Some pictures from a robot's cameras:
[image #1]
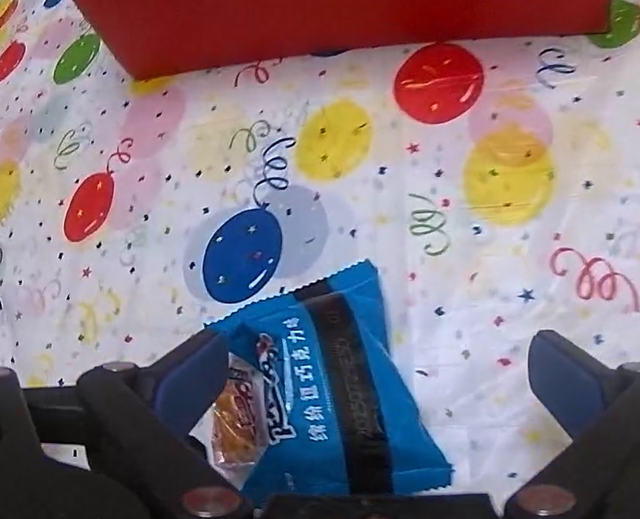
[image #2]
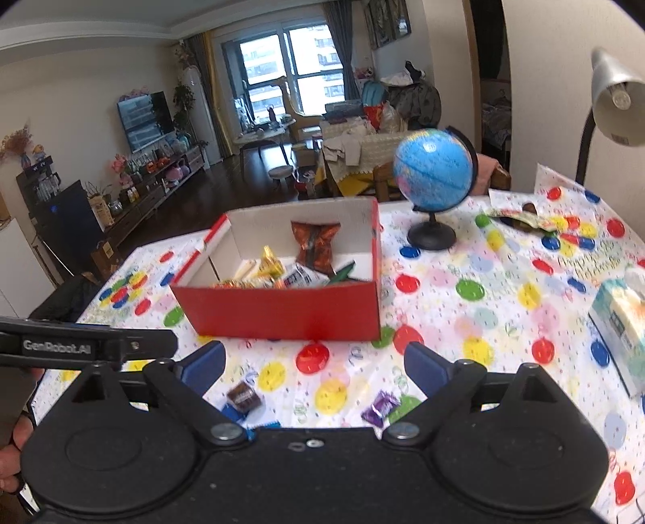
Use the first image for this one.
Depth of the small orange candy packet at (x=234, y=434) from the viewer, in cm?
20.0 cm
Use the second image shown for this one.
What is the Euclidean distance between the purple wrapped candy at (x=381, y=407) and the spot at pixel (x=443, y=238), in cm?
34.8 cm
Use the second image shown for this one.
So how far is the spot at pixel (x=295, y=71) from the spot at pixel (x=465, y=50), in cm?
347.0 cm
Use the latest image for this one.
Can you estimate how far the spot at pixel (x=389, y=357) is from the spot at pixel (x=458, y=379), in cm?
29.9 cm
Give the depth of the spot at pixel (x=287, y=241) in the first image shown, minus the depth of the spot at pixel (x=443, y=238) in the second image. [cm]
-27.8 cm
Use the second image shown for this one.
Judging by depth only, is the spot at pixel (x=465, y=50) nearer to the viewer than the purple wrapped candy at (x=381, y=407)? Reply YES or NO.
NO
